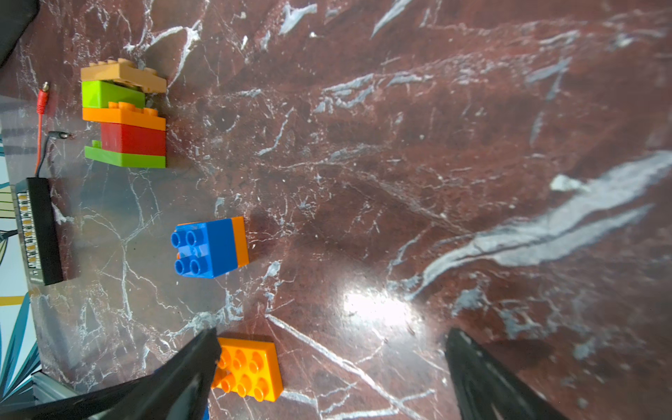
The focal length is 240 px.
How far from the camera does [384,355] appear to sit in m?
0.127

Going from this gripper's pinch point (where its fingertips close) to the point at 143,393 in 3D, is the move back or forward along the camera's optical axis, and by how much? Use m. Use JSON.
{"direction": "back", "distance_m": 0.031}

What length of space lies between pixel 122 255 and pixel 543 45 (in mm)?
361

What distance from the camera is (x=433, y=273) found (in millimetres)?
112

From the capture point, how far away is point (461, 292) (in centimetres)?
10.7

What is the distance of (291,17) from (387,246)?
132mm

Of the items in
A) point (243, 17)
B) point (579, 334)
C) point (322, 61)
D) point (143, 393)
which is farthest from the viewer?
point (243, 17)

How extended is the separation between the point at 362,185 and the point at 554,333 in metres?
0.097

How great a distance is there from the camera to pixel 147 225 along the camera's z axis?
0.226 metres

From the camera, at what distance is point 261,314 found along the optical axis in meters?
0.167

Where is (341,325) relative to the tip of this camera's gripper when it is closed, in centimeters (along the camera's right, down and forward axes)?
(0.6, 1.4, 4.2)

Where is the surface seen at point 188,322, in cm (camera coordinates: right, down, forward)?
(-12.6, 9.6, 20.9)

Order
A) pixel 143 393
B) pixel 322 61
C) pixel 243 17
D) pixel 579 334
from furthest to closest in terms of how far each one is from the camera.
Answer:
pixel 243 17
pixel 322 61
pixel 579 334
pixel 143 393

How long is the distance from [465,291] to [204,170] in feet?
0.607

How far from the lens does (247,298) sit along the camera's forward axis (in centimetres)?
17.1

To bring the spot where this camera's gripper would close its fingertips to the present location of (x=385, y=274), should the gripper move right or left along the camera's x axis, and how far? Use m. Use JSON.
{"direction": "right", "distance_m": 0.028}

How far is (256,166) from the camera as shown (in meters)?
0.157

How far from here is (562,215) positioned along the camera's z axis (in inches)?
3.51

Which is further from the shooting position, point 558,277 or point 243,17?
point 243,17

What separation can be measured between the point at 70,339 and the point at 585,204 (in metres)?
0.581

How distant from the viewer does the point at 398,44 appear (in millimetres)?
110

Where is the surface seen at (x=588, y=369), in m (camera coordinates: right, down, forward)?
(0.098, 0.058, 0.090)

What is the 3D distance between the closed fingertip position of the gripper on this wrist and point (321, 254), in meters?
0.051

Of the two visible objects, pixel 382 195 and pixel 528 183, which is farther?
pixel 382 195

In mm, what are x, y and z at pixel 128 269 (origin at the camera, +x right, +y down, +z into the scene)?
(-214, 63, 250)

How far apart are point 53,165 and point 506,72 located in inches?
20.10
